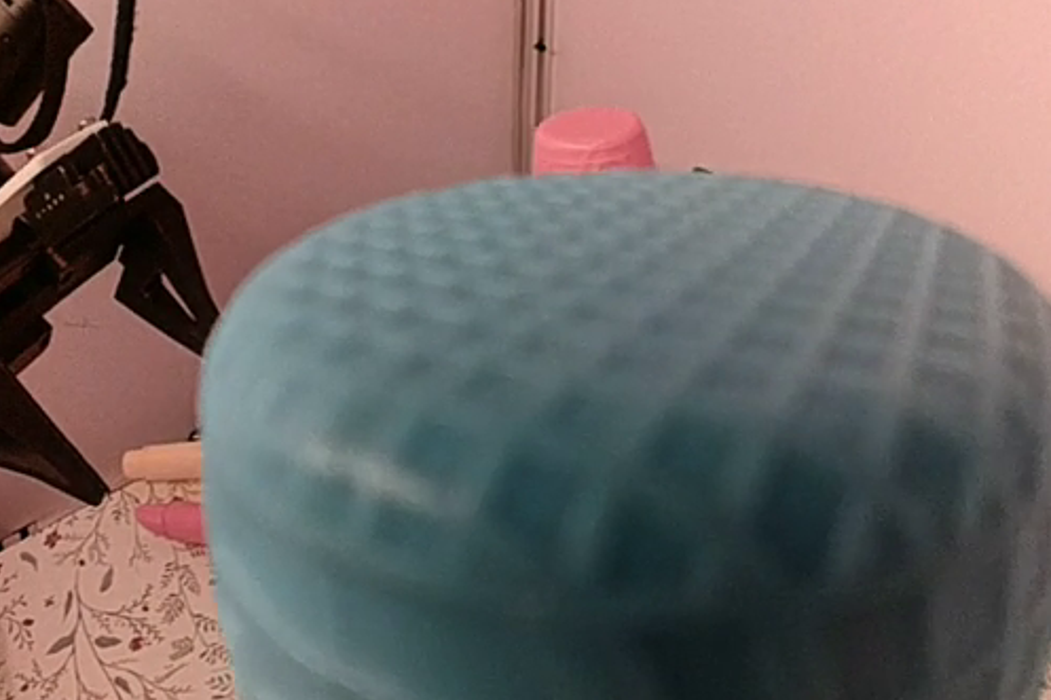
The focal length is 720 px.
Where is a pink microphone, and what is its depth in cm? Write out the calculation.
Position in the image: (576, 142)
Edges: (534, 142), (648, 138)
Size in the image = sqrt((648 - 534)^2 + (142 - 138)^2) = 114 px
Real size ≈ 3.6 cm
Depth = focal length * real size / size in the image = 720 * 3.6 / 114 = 22.7 cm
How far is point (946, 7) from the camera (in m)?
0.441
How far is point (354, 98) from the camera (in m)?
0.630
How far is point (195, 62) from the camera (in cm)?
49.8
